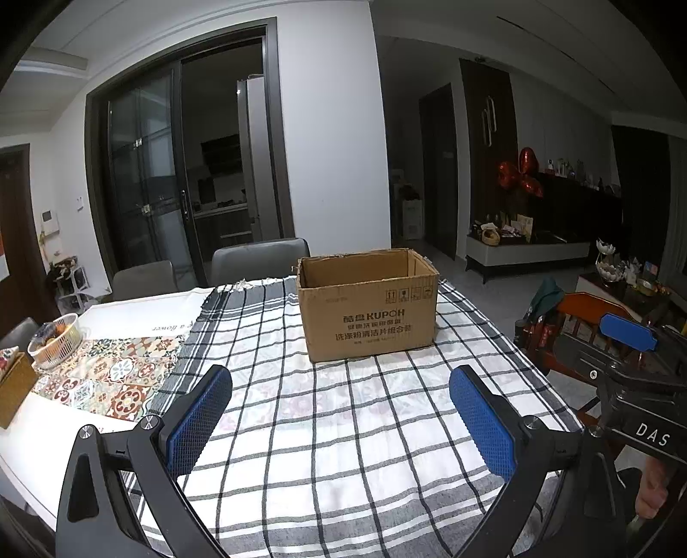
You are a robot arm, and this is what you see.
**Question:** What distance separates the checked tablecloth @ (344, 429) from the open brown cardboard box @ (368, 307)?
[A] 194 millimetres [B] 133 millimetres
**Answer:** A

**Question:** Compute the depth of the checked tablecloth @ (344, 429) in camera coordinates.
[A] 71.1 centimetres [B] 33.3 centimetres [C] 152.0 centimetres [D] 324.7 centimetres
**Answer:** B

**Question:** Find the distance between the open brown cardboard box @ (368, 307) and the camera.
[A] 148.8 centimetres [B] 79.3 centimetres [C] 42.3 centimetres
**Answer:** C

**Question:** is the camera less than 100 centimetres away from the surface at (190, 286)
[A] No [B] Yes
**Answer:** A

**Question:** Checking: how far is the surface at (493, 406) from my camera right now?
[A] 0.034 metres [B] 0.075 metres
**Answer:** B

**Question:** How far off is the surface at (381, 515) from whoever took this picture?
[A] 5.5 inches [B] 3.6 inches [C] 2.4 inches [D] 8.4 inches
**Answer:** D

